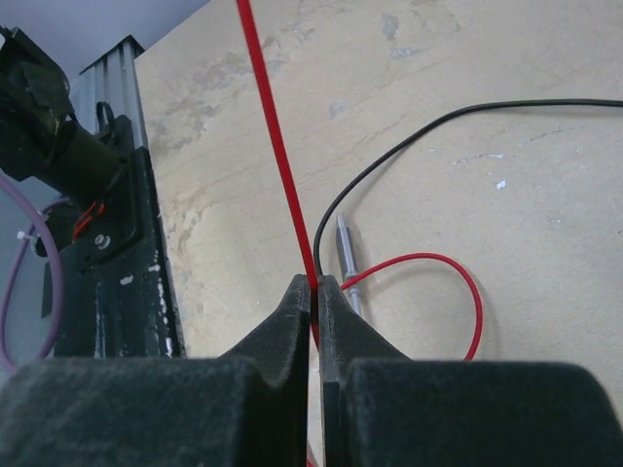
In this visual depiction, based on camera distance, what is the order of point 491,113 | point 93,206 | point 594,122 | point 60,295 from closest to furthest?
point 594,122 < point 491,113 < point 60,295 < point 93,206

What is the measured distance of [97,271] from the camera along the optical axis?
1.228 feet

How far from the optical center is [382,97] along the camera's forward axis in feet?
1.073

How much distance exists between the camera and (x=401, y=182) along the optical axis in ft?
0.920

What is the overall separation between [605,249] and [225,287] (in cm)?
23.4

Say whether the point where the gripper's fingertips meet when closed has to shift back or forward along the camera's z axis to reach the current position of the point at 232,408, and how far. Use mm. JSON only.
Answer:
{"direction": "back", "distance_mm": 118}

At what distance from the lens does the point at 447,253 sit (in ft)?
0.790

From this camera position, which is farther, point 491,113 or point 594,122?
point 491,113

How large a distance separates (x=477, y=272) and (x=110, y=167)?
34.9 centimetres

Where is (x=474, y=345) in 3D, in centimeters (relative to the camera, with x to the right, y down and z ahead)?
(8.1, 5.6, 20.8)

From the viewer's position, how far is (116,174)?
0.416 metres

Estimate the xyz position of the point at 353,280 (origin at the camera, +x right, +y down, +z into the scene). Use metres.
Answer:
(0.025, 0.028, 0.251)

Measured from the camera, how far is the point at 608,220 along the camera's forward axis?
21.0cm

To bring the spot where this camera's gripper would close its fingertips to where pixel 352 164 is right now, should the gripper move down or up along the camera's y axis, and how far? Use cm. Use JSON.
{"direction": "up", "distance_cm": 6.7}

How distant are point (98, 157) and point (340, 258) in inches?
10.60

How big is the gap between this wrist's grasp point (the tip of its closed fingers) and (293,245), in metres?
0.148

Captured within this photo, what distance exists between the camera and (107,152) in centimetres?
41.1

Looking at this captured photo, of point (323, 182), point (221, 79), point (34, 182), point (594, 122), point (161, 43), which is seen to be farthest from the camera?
point (161, 43)

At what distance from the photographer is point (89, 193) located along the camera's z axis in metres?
0.405

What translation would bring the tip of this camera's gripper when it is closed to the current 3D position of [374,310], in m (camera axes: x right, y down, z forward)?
(0.035, 0.027, 0.095)

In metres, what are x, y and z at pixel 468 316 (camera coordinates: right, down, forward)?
(0.082, 0.044, 0.219)

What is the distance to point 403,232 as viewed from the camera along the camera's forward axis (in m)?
0.261

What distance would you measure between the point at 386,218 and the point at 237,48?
1.007ft

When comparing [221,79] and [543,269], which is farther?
[221,79]

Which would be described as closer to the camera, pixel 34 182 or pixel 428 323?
pixel 428 323

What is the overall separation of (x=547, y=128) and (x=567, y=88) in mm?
33

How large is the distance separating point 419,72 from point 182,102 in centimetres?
26.7
